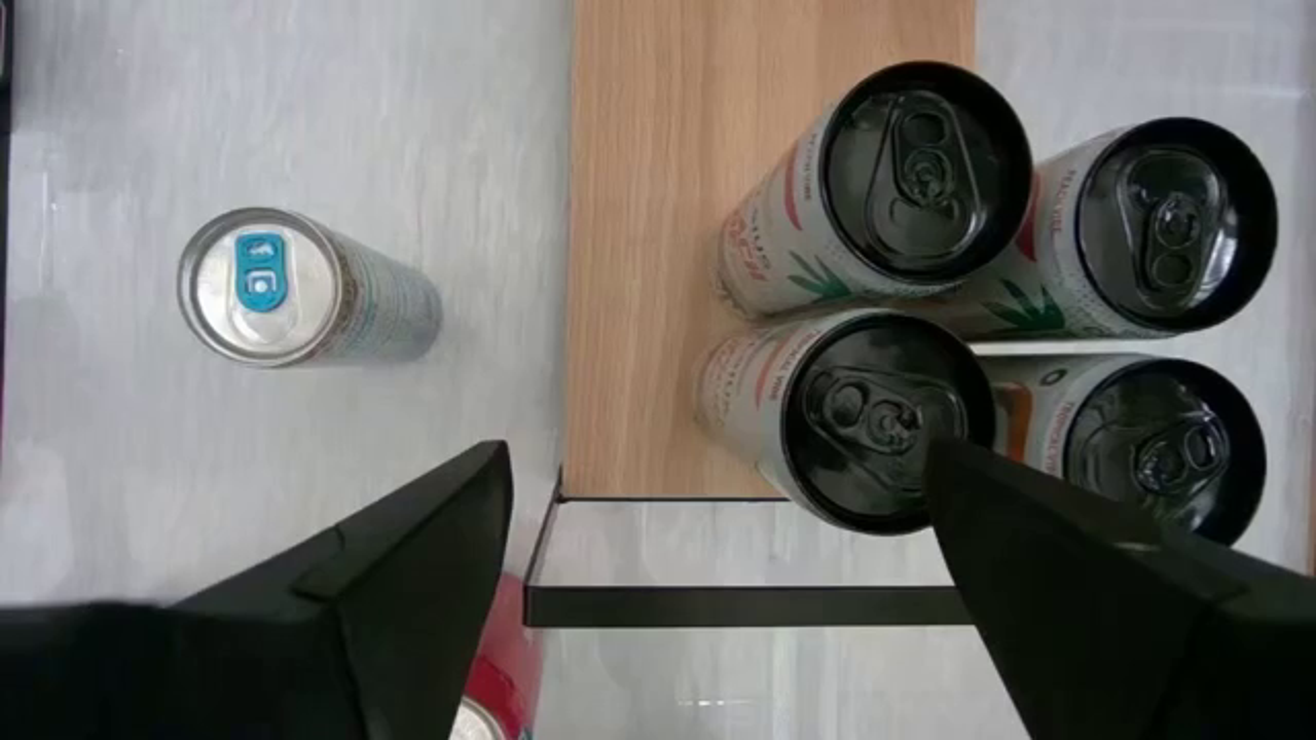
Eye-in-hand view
Comparing the rail and the blue-tabbed can, the more distant object is the blue-tabbed can.
The physical width of the blue-tabbed can comes out to 0.047 m.
